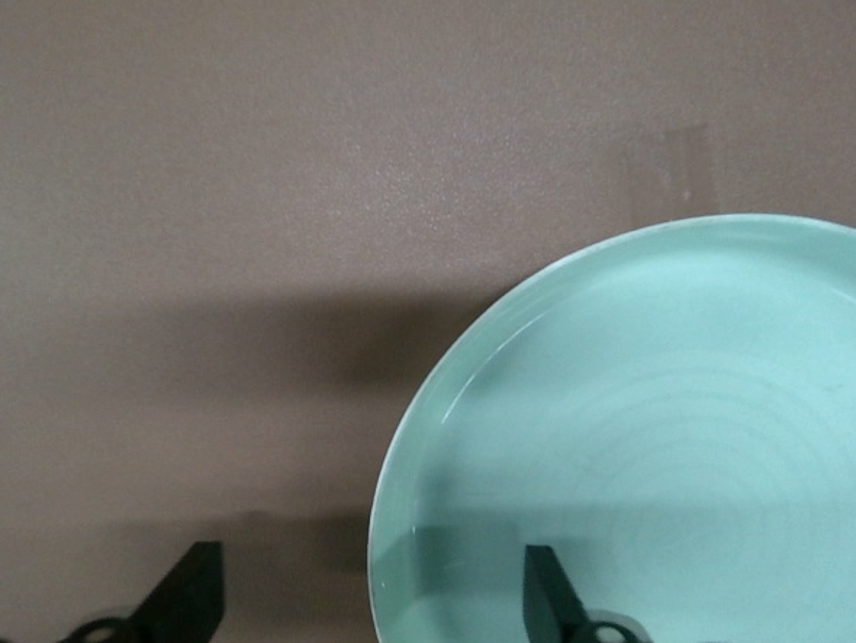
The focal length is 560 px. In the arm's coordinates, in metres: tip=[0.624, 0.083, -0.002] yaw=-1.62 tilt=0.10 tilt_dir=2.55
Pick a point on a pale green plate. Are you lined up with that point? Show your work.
Pale green plate: pixel (652, 414)
Spot straight below the gripper: (374, 561)
Offset right in the image: about 0.080 m
Offset up in the image: about 0.042 m
Image right, in the arm's axes = (cos(yaw), sin(yaw)) = (cos(-1.62), sin(-1.62)) = (-0.049, -0.999)
Image up, in the arm's axes = (-sin(yaw), cos(yaw)) = (0.999, -0.049)
Move = offset right * image right + offset up * image up = 0.080 * (-0.049, -0.999) + 0.042 * (0.999, -0.049) = (0.038, -0.082) m
Target = tip + move = (0.624, 0.083) + (0.038, -0.082) = (0.662, 0.001) m
Distance to move = sqrt(0.038^2 + (-0.082)^2) = 0.090 m
Lined up (within 0.02 m)? 0.090 >= 0.02, so no
